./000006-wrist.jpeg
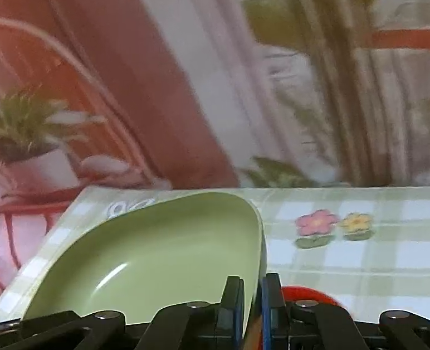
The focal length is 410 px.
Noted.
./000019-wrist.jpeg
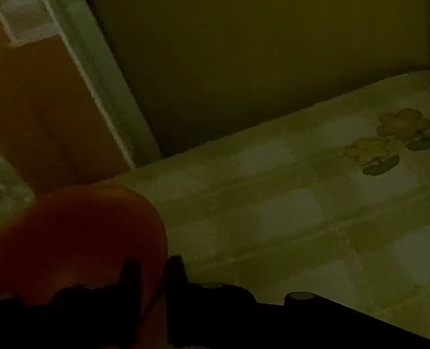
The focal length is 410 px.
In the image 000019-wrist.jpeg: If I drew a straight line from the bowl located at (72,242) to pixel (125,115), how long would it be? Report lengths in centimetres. approx. 17.0 centimetres
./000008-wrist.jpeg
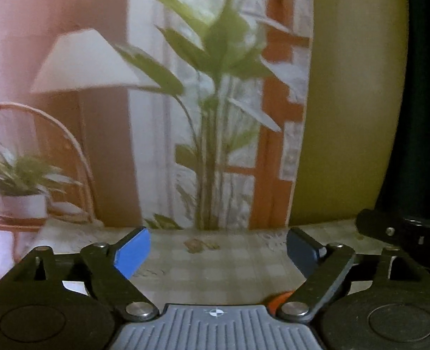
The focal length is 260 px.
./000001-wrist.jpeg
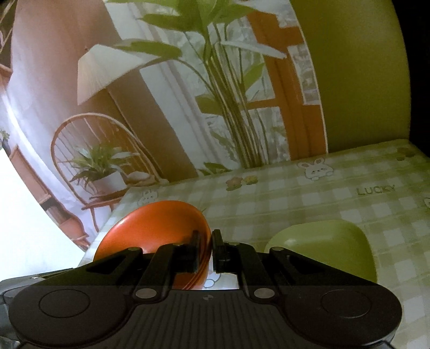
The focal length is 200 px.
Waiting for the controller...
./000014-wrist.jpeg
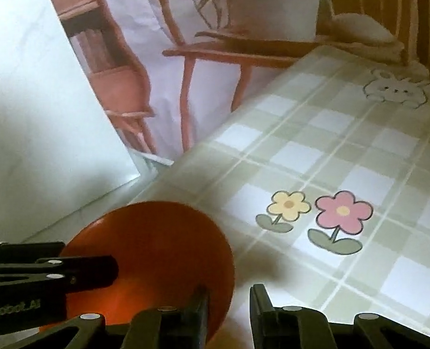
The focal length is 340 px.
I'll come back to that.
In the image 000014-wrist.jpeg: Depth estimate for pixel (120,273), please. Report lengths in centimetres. approx. 19.0 centimetres
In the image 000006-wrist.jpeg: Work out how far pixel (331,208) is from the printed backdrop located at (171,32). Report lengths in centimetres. approx. 24.8 centimetres
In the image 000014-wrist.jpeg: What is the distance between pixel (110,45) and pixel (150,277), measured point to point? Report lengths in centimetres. approx. 62.6 centimetres
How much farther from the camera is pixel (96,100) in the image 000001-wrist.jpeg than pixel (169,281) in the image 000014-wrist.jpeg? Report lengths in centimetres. 28.0 centimetres
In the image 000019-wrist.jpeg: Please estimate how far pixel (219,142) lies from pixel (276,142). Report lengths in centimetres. approx. 5.0 centimetres
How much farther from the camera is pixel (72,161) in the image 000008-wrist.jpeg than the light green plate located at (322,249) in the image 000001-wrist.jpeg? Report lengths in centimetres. 30.2 centimetres
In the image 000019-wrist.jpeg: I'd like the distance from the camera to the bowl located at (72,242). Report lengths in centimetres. approx. 19.3 centimetres
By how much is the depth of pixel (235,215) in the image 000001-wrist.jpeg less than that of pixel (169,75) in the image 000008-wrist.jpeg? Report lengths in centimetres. 10.2 centimetres
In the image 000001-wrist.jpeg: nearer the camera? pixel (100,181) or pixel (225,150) pixel (225,150)
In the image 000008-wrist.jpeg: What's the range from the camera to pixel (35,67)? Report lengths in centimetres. approx. 41.9 centimetres
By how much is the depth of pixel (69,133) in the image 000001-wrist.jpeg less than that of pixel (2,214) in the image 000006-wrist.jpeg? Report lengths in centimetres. 25.1 centimetres
